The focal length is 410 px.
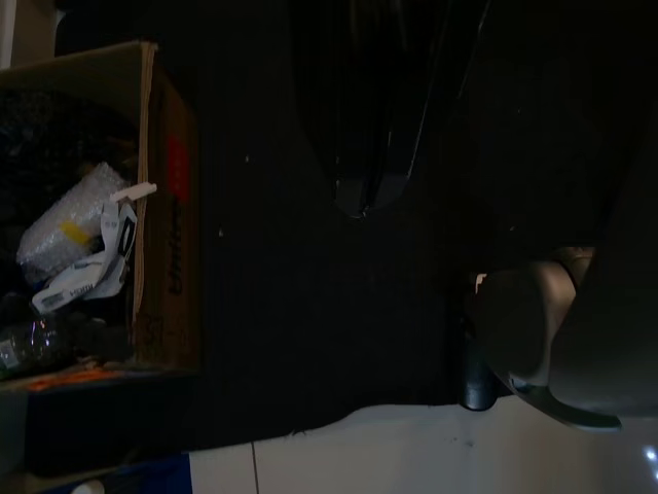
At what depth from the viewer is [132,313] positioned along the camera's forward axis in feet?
0.954

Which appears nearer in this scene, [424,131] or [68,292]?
[424,131]

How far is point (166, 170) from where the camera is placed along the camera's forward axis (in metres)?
0.375

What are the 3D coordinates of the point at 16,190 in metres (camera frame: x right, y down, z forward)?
(-0.262, -0.053, 0.337)

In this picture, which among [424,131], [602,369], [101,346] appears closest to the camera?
[424,131]

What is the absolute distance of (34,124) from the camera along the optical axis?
344mm

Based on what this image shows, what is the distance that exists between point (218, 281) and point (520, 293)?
32.0 cm

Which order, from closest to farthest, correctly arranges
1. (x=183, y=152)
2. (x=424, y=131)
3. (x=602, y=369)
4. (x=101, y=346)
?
(x=424, y=131) < (x=602, y=369) < (x=101, y=346) < (x=183, y=152)

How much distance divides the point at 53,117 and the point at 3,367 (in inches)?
8.39

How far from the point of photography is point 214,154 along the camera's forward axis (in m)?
0.480

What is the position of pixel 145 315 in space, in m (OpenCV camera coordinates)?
(-0.136, 0.046, 0.300)

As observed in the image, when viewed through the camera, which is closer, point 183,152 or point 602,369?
point 602,369

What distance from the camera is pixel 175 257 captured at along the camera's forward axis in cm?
37.9

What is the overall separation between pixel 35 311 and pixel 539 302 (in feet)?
1.191

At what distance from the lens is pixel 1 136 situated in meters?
0.337

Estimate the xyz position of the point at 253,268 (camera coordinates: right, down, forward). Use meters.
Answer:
(-0.085, 0.016, 0.463)

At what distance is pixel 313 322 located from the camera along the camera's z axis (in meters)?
0.460

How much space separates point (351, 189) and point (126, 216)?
28.2cm

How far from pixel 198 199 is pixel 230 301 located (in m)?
0.124

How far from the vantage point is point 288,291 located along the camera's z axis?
18.23 inches

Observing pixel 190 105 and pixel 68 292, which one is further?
pixel 190 105

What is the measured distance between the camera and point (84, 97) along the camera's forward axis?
416 millimetres
